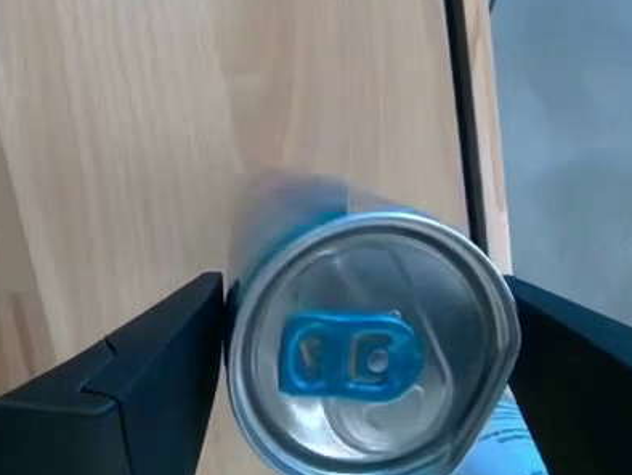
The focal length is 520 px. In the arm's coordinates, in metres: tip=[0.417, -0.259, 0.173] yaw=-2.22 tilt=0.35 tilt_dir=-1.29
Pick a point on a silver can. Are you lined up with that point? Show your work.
Silver can: pixel (372, 341)
Where the gripper would land: (372, 295)
Offset right in the picture: about -0.007 m
Offset up in the picture: about -0.002 m
Picture right, in the arm's axes = (cos(yaw), sin(yaw)) = (cos(-2.22), sin(-2.22)) = (-0.605, -0.797)
Picture up, in the arm's axes = (-sin(yaw), cos(yaw)) = (0.797, -0.605)
Move = offset right * picture right + offset up * picture up = -0.007 * (-0.605, -0.797) + (-0.002) * (0.797, -0.605) = (0.003, 0.007) m
Target = tip + move = (0.417, -0.259) + (0.003, 0.007) = (0.420, -0.252) m
Distance to move = sqrt(0.003^2 + 0.007^2) = 0.008 m
Lined up (within 0.02 m)? 0.008 < 0.02, so yes
